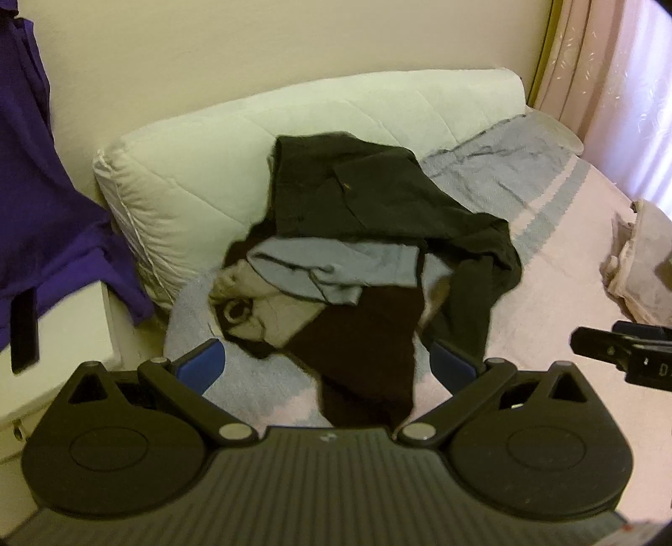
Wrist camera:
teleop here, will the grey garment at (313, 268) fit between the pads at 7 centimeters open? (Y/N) N
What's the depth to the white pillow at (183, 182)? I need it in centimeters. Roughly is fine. 46 centimeters
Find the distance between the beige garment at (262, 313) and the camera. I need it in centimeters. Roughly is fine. 46 centimeters
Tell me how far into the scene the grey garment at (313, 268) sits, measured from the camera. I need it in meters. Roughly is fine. 0.48 meters
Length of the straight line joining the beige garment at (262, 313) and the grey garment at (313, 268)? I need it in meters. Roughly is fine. 0.11 meters
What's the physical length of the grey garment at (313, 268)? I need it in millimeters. 270 millimeters
